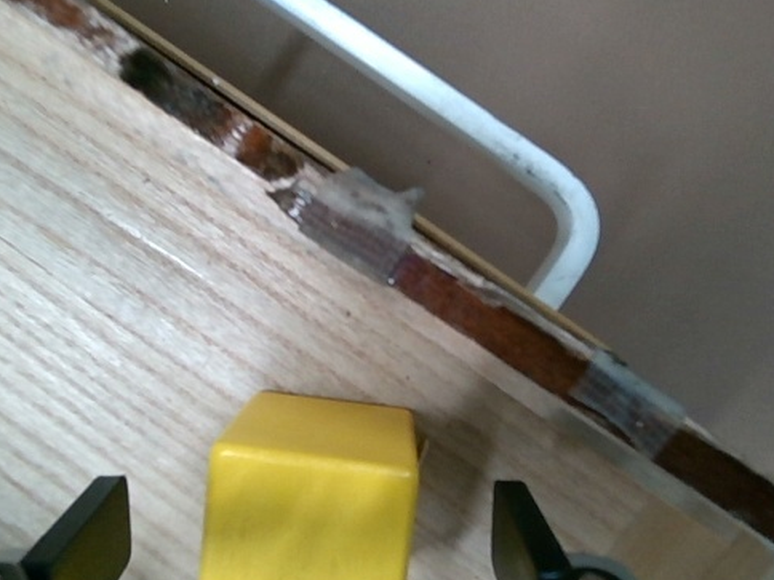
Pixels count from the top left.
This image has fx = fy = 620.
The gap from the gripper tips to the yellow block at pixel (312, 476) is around 2.5cm.
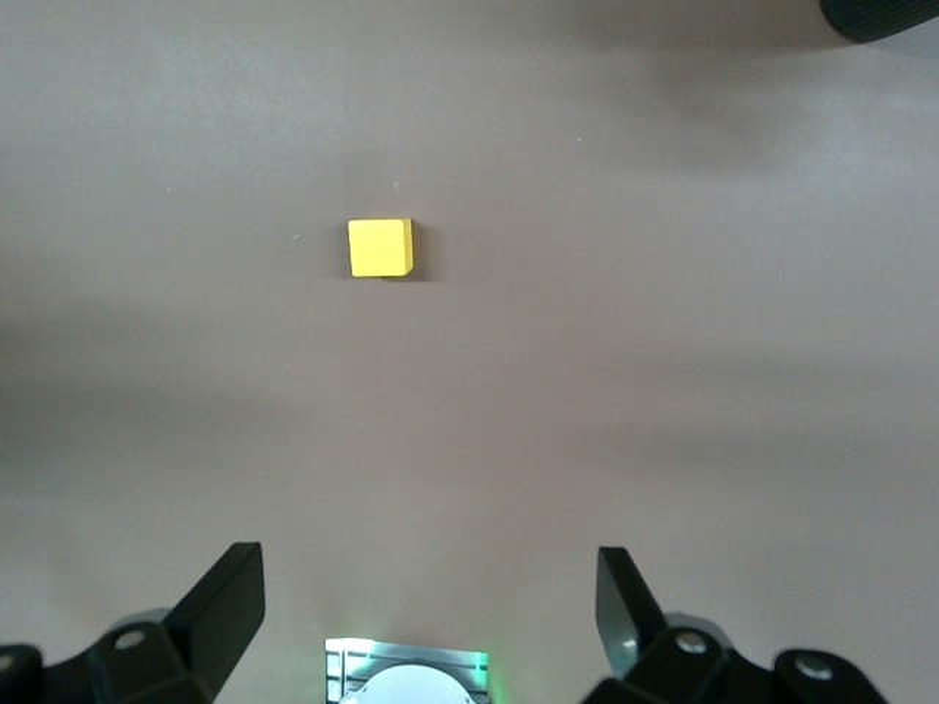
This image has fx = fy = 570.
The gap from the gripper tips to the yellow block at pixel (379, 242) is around 38.4cm.
